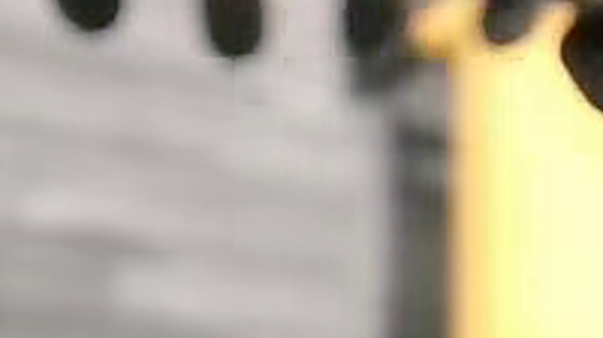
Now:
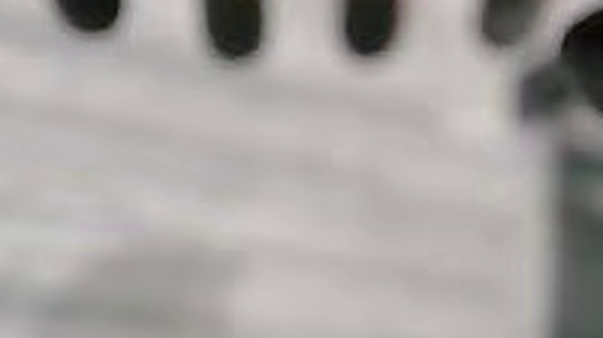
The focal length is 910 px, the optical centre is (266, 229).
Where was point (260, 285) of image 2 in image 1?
[81, 270]
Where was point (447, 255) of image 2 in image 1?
[284, 234]
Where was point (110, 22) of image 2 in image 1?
on the gripper
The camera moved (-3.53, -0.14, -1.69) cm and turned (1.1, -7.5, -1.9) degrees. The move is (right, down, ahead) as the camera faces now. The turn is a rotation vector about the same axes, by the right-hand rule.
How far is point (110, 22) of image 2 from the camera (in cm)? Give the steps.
In image 1: it moves with the camera, so can't triangulate
Estimated depth ≈ 17.6 cm
